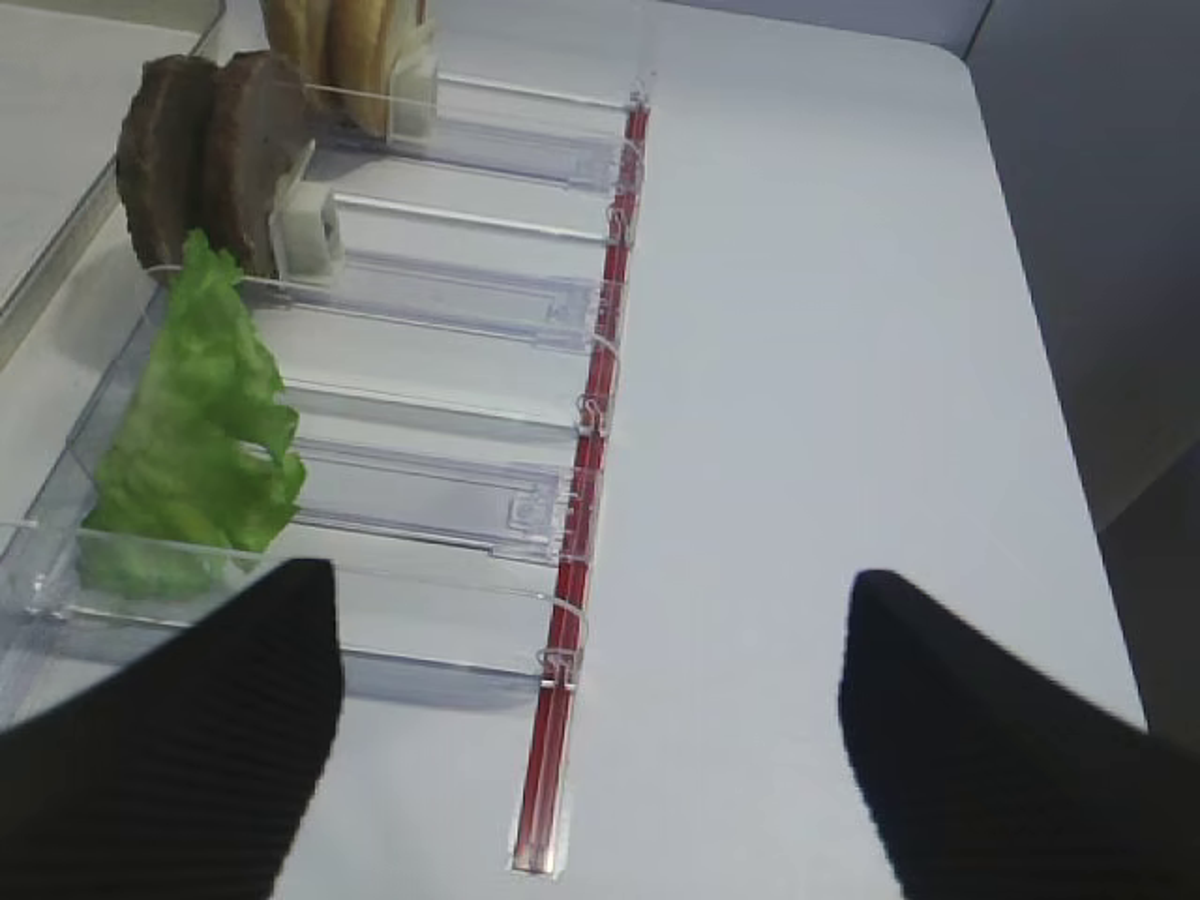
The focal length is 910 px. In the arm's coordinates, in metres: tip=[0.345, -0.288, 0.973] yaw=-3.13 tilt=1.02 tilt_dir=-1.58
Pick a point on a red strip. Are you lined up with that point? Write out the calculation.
Red strip: pixel (572, 621)
Spot straight below the gripper: (572, 884)
Error right in the image ≈ -0.002 m
Error up in the image ≈ 0.081 m
Image right, in the arm's axes = (cos(yaw), sin(yaw)) = (cos(-3.13), sin(-3.13)) = (-1.000, -0.012)
Image up, in the arm's axes = (-sin(yaw), cos(yaw)) = (0.012, -1.000)
Move = error right × image right + error up × image up = -0.002 × (-1.000, -0.012) + 0.081 × (0.012, -1.000) = (0.003, -0.081) m
Target = tip + move = (0.345, -0.288) + (0.003, -0.081) = (0.348, -0.369) m
Length of the move = √(0.003² + (-0.081)²) = 0.081 m
Lined up (within 0.02 m)? 0.081 ≥ 0.02, so no
